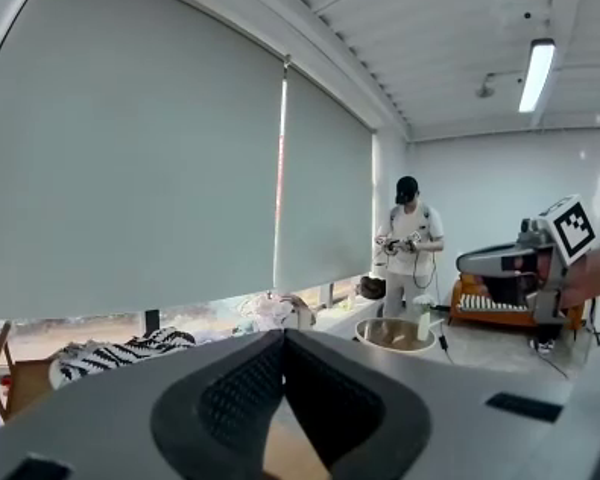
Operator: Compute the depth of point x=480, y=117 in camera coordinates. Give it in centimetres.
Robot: 259.5 centimetres
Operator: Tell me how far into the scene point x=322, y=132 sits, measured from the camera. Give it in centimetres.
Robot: 195.7 centimetres
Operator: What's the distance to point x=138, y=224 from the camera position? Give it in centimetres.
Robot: 92.2 centimetres
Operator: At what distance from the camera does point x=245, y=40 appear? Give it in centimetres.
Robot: 122.5 centimetres
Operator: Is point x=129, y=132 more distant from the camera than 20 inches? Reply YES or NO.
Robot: YES
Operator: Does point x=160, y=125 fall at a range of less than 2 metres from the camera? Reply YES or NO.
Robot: YES
